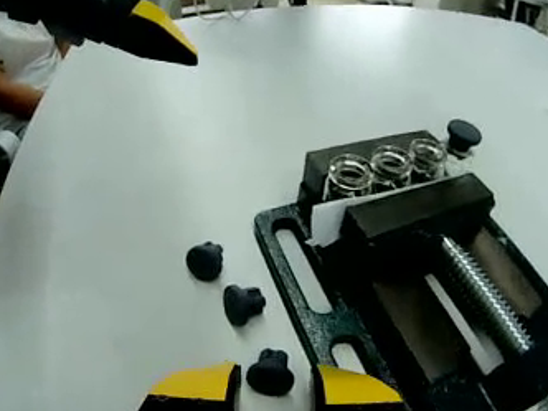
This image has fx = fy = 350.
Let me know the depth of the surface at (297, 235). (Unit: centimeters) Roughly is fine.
18 cm
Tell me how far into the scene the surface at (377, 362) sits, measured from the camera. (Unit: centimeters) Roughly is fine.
13 cm
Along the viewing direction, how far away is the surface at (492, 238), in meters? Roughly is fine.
0.14 m
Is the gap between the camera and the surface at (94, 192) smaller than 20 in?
yes
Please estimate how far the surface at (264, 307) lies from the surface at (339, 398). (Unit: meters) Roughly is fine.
0.07 m
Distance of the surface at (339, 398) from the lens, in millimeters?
84 mm
